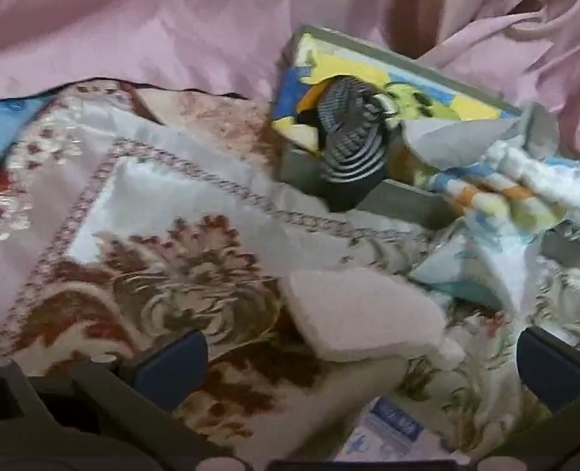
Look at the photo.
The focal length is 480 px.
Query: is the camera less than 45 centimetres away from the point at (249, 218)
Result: Yes
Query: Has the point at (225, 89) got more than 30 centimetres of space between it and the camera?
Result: Yes
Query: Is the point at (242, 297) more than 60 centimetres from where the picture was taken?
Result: No
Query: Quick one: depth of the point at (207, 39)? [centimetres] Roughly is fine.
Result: The range from the camera to the point at (207, 39) is 47 centimetres.
